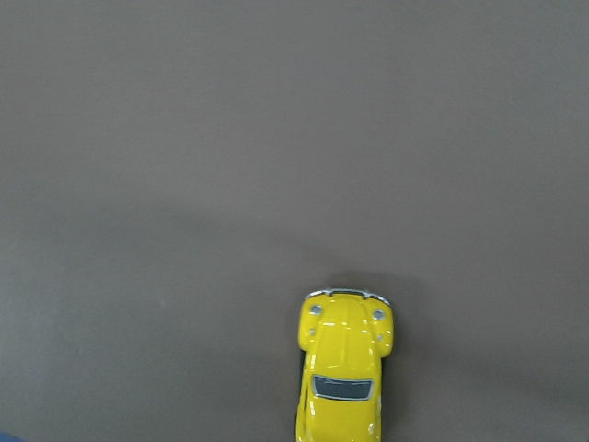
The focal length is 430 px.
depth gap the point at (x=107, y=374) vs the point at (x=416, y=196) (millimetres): 50
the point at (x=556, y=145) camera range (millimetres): 206
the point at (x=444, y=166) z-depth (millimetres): 213
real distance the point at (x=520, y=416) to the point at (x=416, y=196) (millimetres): 148
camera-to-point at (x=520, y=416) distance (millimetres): 250
